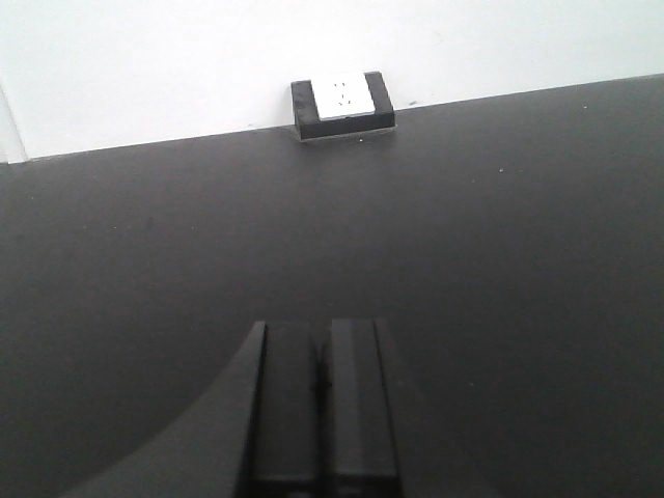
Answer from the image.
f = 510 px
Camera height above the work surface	25 centimeters
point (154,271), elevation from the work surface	0 centimeters
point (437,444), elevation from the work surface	18 centimeters
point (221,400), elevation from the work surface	18 centimeters
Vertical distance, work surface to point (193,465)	19 centimeters
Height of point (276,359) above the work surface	18 centimeters
